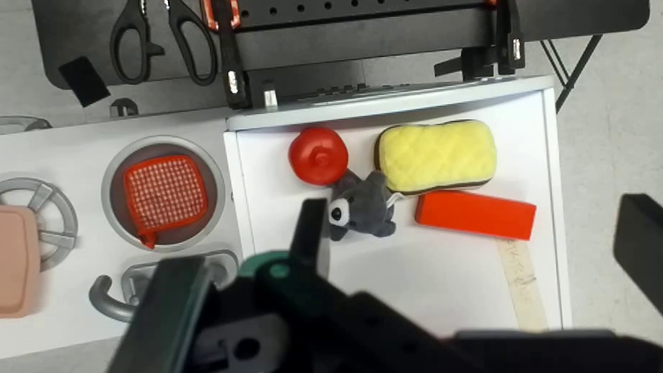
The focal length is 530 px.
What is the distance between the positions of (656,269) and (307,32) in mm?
421

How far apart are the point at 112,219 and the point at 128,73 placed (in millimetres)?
321

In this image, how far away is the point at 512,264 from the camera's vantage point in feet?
1.386

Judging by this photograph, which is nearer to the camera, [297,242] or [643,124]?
[297,242]

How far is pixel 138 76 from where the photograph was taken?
19.31 inches

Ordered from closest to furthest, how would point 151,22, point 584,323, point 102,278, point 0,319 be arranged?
point 151,22, point 102,278, point 0,319, point 584,323

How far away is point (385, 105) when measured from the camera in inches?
13.50

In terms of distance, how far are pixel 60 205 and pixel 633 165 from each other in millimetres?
1292

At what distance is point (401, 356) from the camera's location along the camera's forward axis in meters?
0.083

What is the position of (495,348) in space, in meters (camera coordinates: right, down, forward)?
(0.029, 0.028, 0.092)

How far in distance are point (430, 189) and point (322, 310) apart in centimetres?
28.0

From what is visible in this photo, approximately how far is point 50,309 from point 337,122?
1.882ft

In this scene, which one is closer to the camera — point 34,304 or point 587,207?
point 34,304

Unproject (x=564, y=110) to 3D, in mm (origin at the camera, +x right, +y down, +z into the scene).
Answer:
(589, -192, 1285)

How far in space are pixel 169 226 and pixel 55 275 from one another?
154mm

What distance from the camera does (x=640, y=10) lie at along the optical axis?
1.761 feet

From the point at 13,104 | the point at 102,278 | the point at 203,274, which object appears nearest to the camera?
the point at 203,274

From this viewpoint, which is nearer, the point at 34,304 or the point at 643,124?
the point at 34,304

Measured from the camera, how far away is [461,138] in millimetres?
360

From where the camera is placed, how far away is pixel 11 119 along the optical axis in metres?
0.766

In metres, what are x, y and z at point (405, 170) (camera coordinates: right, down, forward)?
(0.050, -0.011, 0.355)

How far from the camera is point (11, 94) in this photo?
1.103 meters

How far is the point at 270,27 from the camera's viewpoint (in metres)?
0.496
